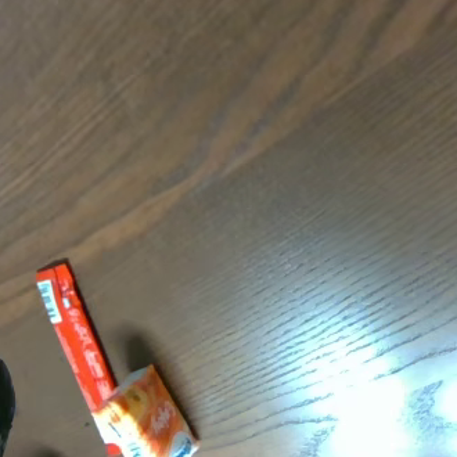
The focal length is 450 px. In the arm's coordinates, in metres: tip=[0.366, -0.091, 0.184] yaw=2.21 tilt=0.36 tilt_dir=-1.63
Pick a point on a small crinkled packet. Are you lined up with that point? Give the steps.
Small crinkled packet: pixel (141, 423)
Where the gripper would land: (320, 230)
Error right in the picture: about -0.106 m
Error up in the picture: about -0.129 m
Picture right, in the arm's axes = (cos(yaw), sin(yaw)) = (cos(2.21), sin(2.21)) = (-0.597, 0.803)
Picture up, in the arm's axes = (-sin(yaw), cos(yaw)) = (-0.803, -0.597)
Move = error right * picture right + error up * picture up = -0.106 * (-0.597, 0.803) + (-0.129) * (-0.803, -0.597) = (0.167, -0.008) m
New position = tip + move = (0.366, -0.091) + (0.167, -0.008) = (0.533, -0.099) m
Distance to move = sqrt(0.167^2 + (-0.008)^2) = 0.167 m
Lined up (within 0.02 m)? 0.167 >= 0.02, so no
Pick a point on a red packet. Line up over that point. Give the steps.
Red packet: pixel (67, 312)
Where the gripper would land: (320, 230)
Error right in the picture: about -0.184 m
Error up in the picture: about -0.073 m
Picture right, in the arm's axes = (cos(yaw), sin(yaw)) = (cos(2.21), sin(2.21)) = (-0.597, 0.803)
Picture up, in the arm's axes = (-sin(yaw), cos(yaw)) = (-0.803, -0.597)
Move = error right * picture right + error up * picture up = -0.184 * (-0.597, 0.803) + (-0.073) * (-0.803, -0.597) = (0.168, -0.104) m
New position = tip + move = (0.366, -0.091) + (0.168, -0.104) = (0.534, -0.195) m
Distance to move = sqrt(0.168^2 + (-0.104)^2) = 0.198 m
Lined up already (within 0.02 m)? 0.198 >= 0.02, so no
